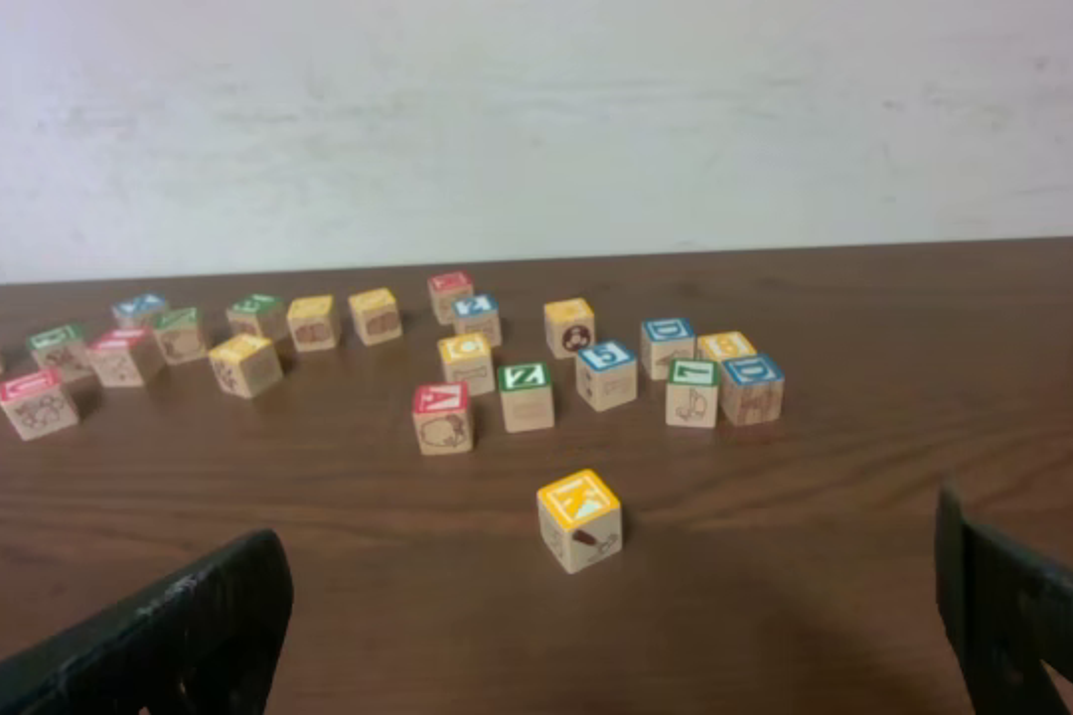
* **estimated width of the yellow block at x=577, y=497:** 2.9 centimetres
